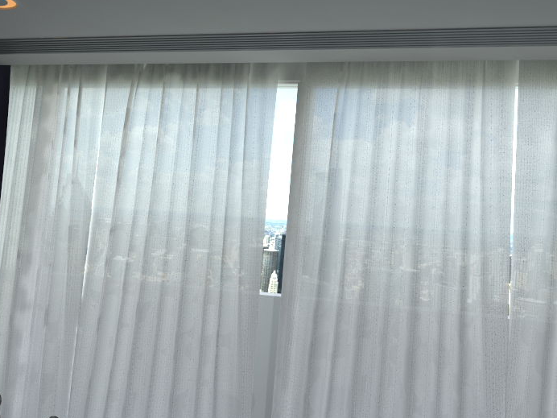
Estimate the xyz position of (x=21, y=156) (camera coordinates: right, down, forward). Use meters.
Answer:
(-1.60, -0.33, 4.49)

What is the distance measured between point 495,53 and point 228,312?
6.38 ft

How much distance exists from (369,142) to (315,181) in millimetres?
351

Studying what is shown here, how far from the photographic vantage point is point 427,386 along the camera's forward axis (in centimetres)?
352

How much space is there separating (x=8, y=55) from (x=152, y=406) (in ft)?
7.16

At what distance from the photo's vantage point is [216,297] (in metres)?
3.99

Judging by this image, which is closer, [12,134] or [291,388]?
[291,388]

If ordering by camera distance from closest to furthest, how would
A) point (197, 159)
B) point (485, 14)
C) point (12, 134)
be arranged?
point (485, 14)
point (197, 159)
point (12, 134)

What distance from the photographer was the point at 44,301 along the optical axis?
4359 millimetres

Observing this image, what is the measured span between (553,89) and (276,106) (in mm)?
1505

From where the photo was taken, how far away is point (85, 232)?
168 inches

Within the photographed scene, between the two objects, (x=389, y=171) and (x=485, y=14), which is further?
(x=389, y=171)

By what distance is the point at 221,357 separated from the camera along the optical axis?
3.89 m

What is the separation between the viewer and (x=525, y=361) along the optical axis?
3.37 metres

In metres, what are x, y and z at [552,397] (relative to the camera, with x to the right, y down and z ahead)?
(1.27, 0.87, 3.31)

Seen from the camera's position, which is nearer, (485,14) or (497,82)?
(485,14)

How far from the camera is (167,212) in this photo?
163 inches

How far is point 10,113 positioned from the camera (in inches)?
177

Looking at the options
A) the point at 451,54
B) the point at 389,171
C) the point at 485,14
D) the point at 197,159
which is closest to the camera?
the point at 485,14

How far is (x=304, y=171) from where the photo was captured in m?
3.79

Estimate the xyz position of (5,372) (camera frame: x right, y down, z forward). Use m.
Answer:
(-1.61, 0.96, 4.35)

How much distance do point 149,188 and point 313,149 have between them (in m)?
1.05

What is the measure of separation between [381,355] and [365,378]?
144 millimetres
